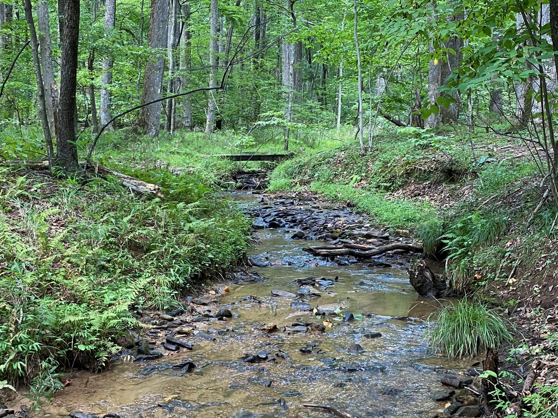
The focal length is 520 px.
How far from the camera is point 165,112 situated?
23.5 meters

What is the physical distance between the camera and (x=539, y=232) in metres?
7.03

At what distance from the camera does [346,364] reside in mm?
5557

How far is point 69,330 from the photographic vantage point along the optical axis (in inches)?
207

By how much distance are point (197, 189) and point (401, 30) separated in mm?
4960

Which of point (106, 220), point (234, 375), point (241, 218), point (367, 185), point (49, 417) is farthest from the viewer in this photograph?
point (367, 185)

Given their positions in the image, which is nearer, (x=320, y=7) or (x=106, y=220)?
(x=106, y=220)

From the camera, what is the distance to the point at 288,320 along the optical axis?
22.1 feet

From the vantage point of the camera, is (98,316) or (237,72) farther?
(237,72)

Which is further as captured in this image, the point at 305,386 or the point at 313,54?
the point at 313,54

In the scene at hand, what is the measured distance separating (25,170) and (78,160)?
88 centimetres

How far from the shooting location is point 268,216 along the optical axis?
12692 millimetres

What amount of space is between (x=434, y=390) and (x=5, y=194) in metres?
6.07

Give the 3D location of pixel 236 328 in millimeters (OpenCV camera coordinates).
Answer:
(-541, 1516, 6511)

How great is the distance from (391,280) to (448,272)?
0.92 metres

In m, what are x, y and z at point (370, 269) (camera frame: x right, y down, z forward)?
(1.54, 1.04, 8.90)

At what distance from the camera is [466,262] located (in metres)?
7.49

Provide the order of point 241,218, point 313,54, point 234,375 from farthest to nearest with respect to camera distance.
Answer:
1. point 313,54
2. point 241,218
3. point 234,375

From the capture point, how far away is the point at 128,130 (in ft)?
60.0

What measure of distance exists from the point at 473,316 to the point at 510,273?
1269 mm

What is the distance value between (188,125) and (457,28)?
827 inches

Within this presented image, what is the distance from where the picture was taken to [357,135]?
61.2 feet

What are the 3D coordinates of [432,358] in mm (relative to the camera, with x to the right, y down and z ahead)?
(1655, 1625, 5671)
